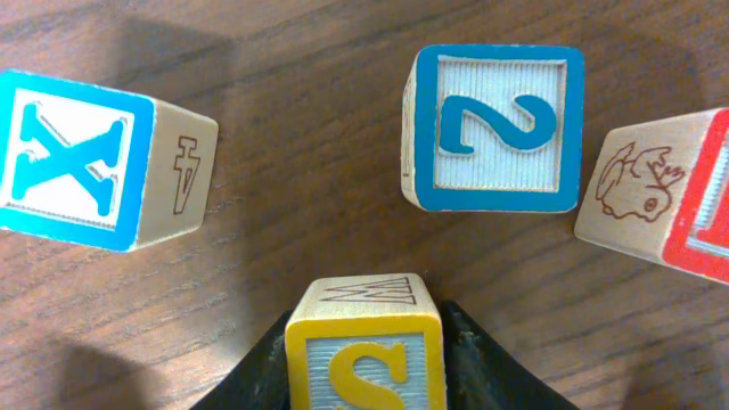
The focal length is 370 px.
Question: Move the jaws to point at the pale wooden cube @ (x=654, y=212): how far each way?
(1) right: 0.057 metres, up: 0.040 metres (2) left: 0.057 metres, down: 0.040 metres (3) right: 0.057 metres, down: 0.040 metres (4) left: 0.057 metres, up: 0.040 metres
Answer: (1) right: 0.057 metres, up: 0.040 metres

